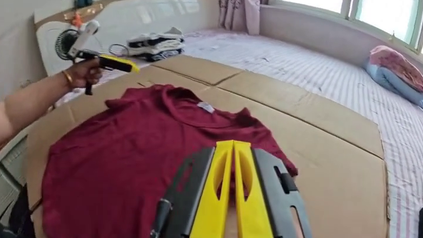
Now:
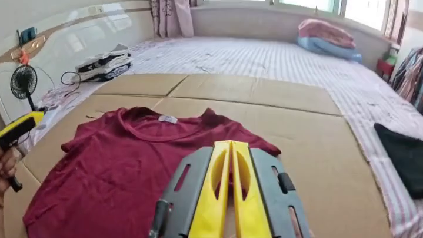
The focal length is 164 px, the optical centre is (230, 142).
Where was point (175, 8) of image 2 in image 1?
[243, 2]
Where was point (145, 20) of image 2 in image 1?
[212, 9]
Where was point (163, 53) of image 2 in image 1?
[219, 46]
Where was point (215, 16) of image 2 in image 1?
[285, 19]
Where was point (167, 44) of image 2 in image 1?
[227, 37]
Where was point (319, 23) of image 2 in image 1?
[393, 54]
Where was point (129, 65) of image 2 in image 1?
[179, 50]
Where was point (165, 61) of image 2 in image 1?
[217, 55]
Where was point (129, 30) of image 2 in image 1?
[196, 14]
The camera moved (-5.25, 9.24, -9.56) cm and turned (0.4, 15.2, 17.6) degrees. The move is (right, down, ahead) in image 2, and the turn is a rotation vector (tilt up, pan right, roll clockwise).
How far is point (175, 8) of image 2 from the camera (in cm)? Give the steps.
Match in image 1: (243, 2)
Lens distortion: too large to triangulate
Depth ≈ 158.4 cm
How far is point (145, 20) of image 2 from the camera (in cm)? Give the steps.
Match in image 1: (212, 9)
Lens distortion: too large to triangulate
Depth ≈ 154.2 cm
